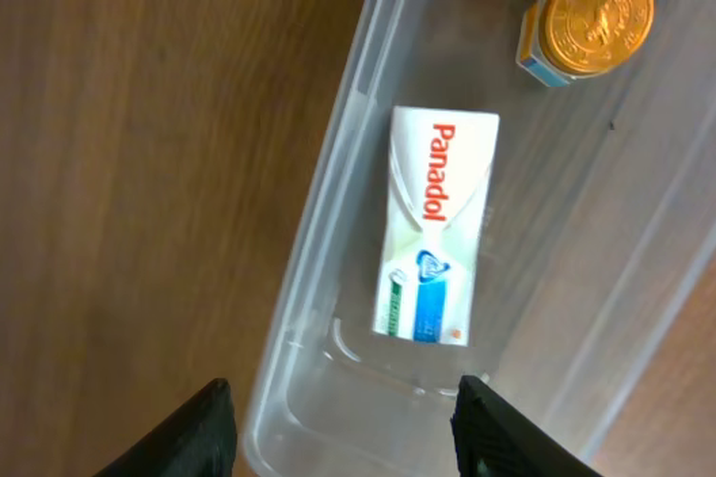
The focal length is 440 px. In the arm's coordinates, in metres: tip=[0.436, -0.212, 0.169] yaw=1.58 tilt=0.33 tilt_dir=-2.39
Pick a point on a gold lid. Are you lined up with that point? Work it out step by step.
Gold lid: pixel (593, 29)
Going straight down, the gripper lands at: (408, 252)
Error right in the image ≈ 0.070 m
Error up in the image ≈ 0.100 m
Image right, in the arm's axes = (cos(yaw), sin(yaw)) = (cos(1.58), sin(1.58)) = (-0.009, 1.000)
Image up, in the arm's axes = (-sin(yaw), cos(yaw)) = (-1.000, -0.009)
Move = error right · image right + error up · image up = 0.070 · (-0.009, 1.000) + 0.100 · (-1.000, -0.009) = (-0.101, 0.069) m
New position = tip + move = (0.436, -0.212) + (-0.101, 0.069) = (0.335, -0.143) m
Length of the move = √((-0.101)² + 0.069²) = 0.122 m
Lined up (within 0.02 m)? 0.122 ≥ 0.02, so no
